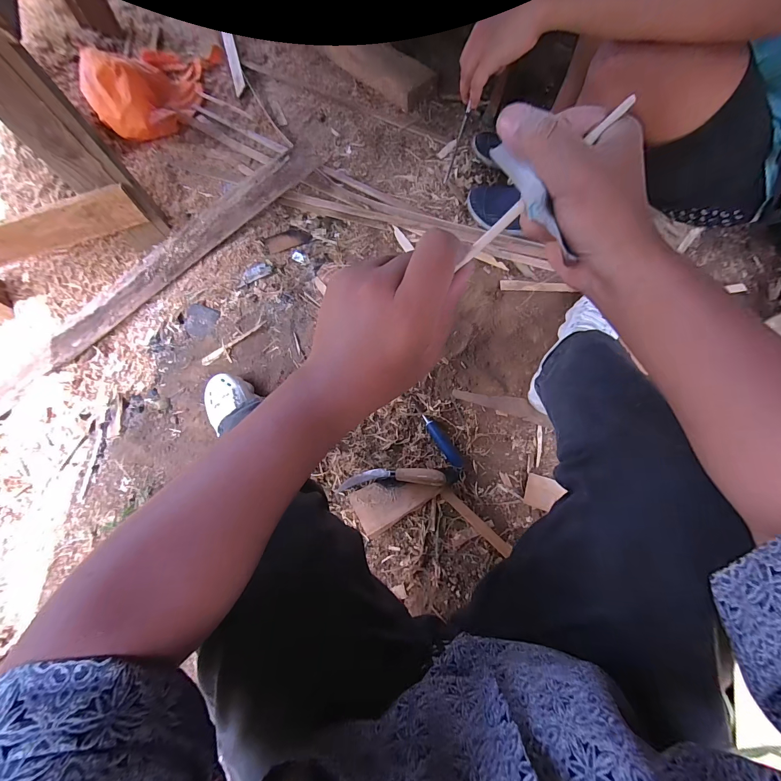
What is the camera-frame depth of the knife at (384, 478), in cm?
64.7
